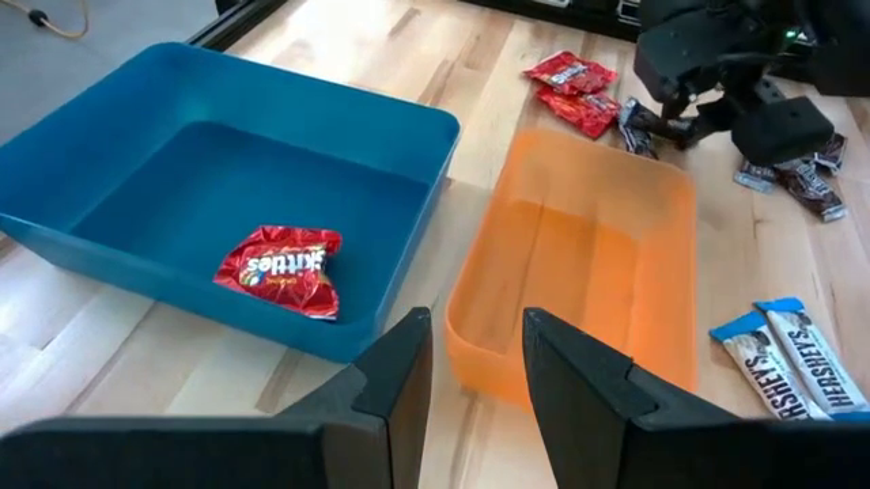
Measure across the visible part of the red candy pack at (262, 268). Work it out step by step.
True size: about 7.0 cm
Endpoints: (222, 265), (325, 274)
Apparent size = sqrt((325 - 222)^2 + (274 - 265)^2) = 103 px
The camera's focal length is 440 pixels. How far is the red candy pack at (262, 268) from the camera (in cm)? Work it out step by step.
Depth = focal length * true size / apparent size = 440 * 7.0 / 103 = 29.9 cm
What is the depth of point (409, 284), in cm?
30.8
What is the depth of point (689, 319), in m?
0.231
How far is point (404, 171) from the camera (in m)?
0.365
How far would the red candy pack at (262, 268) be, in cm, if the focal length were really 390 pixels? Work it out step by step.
Depth = focal length * true size / apparent size = 390 * 7.0 / 103 = 26.5 cm
